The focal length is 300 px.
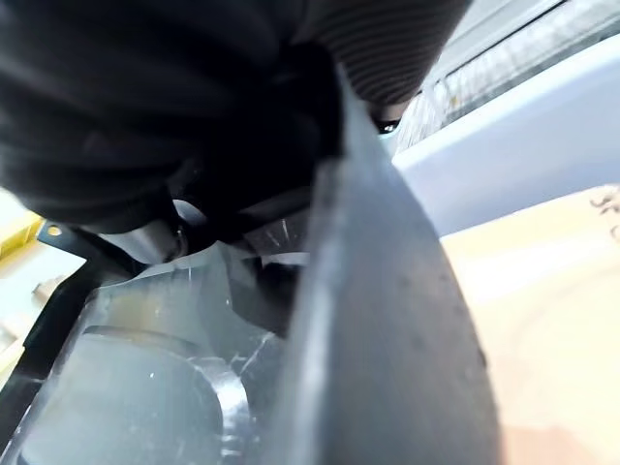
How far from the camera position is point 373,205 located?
7.2cm

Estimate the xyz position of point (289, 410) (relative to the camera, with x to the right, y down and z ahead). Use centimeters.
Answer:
(-0.1, 2.1, 3.9)

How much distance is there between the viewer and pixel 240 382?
136 millimetres

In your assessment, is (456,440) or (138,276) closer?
(456,440)

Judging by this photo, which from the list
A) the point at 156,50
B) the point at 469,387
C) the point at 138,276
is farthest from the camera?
the point at 138,276

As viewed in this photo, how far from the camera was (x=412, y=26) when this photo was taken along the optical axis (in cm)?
6.9

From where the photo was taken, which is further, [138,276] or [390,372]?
[138,276]

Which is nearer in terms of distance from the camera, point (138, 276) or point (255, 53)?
point (255, 53)

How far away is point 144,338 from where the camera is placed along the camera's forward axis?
0.600 ft

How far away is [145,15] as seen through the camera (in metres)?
0.053

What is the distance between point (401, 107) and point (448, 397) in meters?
0.081

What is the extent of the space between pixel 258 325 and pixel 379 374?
0.088 meters

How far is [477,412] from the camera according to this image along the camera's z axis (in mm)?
81

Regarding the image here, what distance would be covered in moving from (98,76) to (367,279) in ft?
0.220

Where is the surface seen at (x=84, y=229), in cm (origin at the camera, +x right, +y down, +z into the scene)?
(-7.2, -0.6, 10.5)

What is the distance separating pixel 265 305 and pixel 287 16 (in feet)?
0.357

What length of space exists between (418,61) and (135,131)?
71mm

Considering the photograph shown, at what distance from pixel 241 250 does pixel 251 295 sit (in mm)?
25

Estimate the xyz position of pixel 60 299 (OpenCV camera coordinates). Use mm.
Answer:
(-176, 39, 230)

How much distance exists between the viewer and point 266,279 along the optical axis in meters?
0.140

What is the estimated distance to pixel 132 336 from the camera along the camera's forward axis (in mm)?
191

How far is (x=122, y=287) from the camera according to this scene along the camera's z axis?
205 mm

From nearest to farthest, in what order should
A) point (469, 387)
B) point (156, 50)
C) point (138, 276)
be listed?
point (156, 50)
point (469, 387)
point (138, 276)
